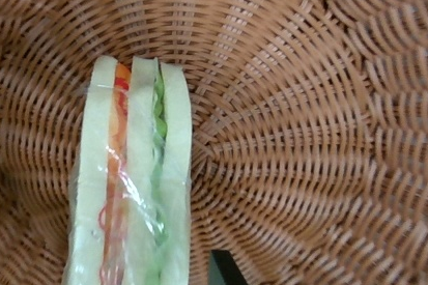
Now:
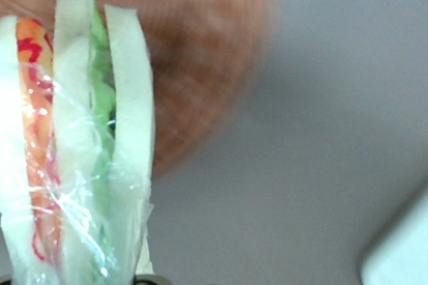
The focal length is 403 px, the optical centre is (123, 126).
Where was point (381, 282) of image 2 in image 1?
out of view
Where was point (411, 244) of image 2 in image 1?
out of view
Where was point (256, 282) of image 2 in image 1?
out of view
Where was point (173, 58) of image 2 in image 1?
[304, 267]
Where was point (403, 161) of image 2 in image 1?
out of view
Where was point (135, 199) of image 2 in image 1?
moved
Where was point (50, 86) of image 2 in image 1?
moved
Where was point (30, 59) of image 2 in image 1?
moved
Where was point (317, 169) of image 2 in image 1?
out of view
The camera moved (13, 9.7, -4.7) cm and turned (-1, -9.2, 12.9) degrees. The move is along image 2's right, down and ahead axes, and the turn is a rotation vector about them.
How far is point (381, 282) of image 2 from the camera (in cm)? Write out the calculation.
Match in image 1: out of view, so can't triangulate
Depth ≈ 31.9 cm
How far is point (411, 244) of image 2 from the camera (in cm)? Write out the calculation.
Match in image 1: out of view, so can't triangulate
Depth ≈ 30.3 cm
